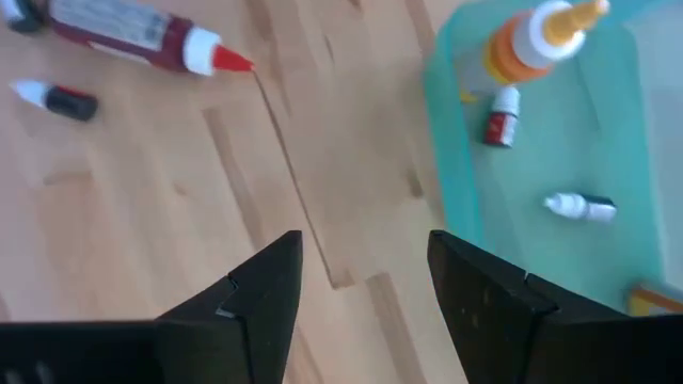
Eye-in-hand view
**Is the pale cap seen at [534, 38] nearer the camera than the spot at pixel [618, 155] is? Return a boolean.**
true

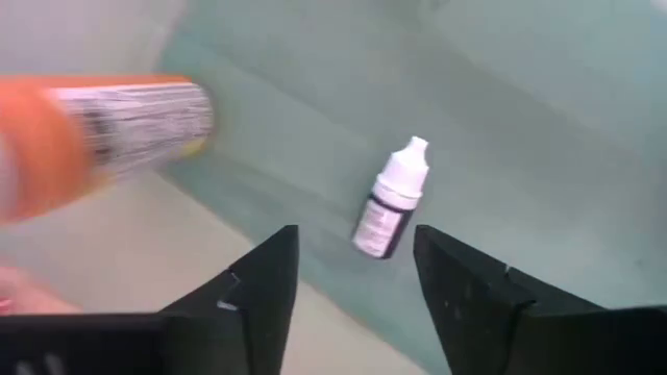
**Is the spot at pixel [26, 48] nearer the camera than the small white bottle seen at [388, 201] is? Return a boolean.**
false

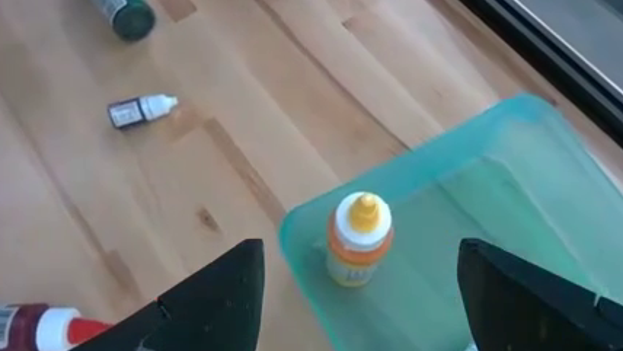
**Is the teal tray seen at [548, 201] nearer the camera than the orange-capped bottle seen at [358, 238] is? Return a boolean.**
false

